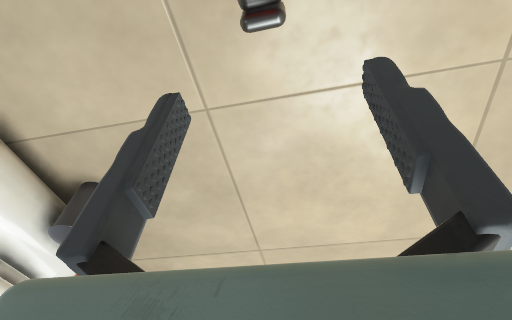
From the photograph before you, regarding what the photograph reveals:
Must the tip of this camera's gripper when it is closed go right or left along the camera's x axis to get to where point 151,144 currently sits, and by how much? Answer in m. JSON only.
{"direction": "left", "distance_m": 0.044}

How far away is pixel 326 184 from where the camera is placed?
80.2 centimetres

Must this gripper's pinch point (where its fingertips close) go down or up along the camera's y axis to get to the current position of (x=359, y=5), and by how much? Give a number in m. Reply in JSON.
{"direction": "up", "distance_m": 0.237}

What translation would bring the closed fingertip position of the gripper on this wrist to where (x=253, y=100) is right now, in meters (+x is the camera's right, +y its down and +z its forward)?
(-0.012, -0.100, 0.505)

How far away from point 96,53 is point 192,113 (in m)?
0.221

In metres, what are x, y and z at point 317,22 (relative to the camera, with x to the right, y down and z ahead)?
(0.111, -0.248, 0.524)

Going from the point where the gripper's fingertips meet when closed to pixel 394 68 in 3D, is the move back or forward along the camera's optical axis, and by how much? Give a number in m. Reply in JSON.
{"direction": "back", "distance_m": 0.023}

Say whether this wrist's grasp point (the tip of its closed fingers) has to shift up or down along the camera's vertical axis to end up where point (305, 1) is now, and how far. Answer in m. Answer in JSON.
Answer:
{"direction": "up", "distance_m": 0.244}

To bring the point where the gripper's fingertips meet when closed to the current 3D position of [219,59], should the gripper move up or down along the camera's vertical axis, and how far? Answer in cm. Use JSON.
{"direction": "up", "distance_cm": 16.9}

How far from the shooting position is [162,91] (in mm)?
631

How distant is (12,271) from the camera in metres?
0.719

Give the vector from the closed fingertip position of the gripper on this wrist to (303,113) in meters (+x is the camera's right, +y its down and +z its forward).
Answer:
(0.101, -0.074, 0.521)

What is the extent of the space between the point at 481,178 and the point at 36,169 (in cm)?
100.1

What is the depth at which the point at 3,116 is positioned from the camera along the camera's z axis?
695mm

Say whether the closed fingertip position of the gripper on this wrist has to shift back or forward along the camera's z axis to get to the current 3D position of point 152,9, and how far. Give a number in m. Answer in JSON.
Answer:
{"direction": "forward", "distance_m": 0.390}

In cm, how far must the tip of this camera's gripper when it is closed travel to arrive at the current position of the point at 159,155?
5.6

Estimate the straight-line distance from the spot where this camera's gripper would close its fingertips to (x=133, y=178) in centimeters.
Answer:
7.0

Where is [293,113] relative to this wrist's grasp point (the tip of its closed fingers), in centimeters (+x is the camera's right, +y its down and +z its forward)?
(7.8, -7.4, 52.2)

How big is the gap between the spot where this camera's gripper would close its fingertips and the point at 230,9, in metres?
0.454

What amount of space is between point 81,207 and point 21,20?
44.9cm
